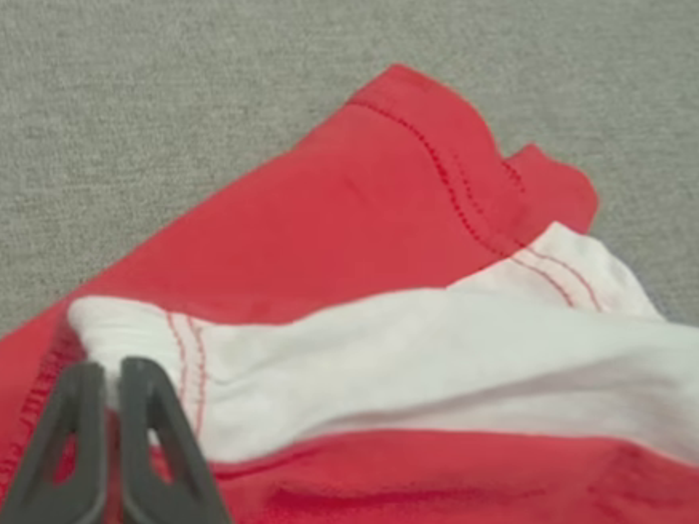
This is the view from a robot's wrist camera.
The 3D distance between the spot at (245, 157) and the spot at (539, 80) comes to 0.109 m.
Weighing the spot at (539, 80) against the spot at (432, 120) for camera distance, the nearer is the spot at (432, 120).
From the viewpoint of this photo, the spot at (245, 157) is 0.216 m away.
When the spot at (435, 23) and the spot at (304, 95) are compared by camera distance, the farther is the spot at (435, 23).
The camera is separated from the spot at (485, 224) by 0.211 m.
